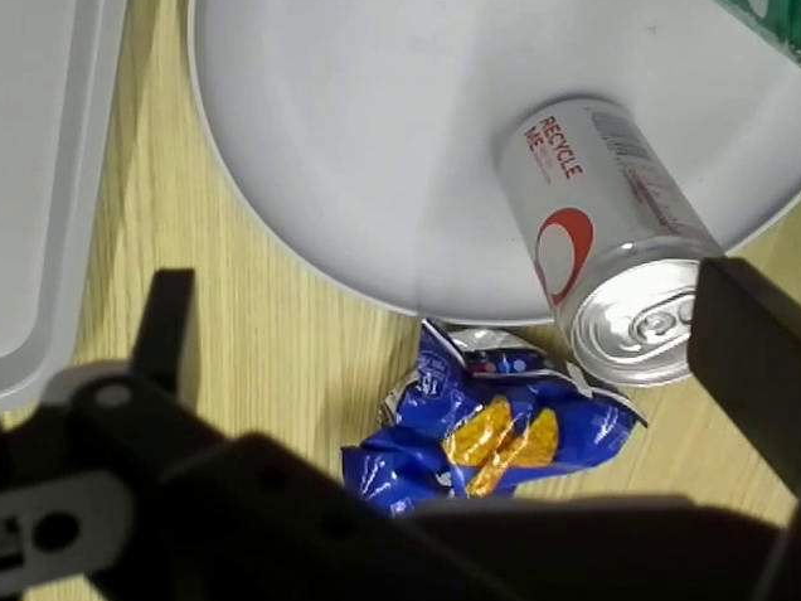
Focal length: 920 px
The silver can at [613, 233]: how wide? [centimeters]
Answer: 5.3 cm.
The silver can at [613, 233]: how long? [centimeters]
Answer: 11.1 cm.
depth from camera for the silver can at [613, 233]
[centimeters]
Answer: 29.1 cm.
